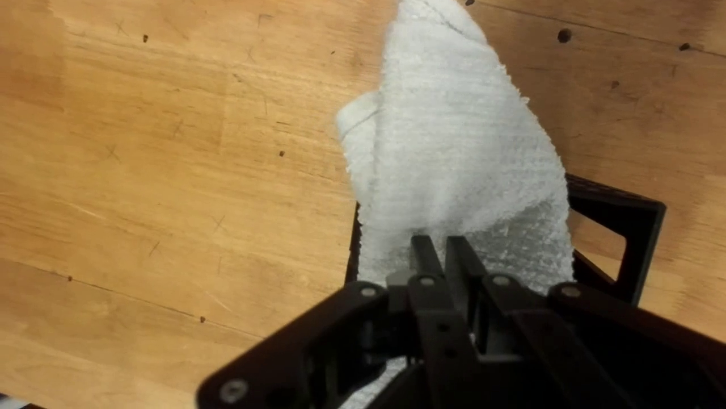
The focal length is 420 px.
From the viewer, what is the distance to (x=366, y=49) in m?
0.313

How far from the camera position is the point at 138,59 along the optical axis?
13.46 inches

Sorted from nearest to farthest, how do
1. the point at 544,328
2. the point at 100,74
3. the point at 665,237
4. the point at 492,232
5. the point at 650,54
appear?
the point at 544,328
the point at 492,232
the point at 650,54
the point at 665,237
the point at 100,74

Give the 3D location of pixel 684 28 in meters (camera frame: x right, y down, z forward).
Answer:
(0.215, -0.120, 0.280)

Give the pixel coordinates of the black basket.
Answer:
[641,241]

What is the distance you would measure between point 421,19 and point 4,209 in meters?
0.425

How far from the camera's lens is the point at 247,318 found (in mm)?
371

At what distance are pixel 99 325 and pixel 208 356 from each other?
0.111 m

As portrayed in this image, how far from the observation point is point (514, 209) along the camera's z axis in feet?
0.550

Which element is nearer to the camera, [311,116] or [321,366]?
[321,366]

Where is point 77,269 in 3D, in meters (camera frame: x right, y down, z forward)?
(-0.267, 0.058, 0.388)

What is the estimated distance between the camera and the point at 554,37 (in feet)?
0.961

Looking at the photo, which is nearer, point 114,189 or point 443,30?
point 443,30

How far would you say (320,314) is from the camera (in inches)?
4.30

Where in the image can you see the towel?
(462, 148)

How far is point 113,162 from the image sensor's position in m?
0.362

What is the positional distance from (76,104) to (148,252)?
5.53 inches

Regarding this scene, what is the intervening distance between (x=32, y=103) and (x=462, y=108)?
1.269 ft

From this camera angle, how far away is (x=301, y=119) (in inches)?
13.01
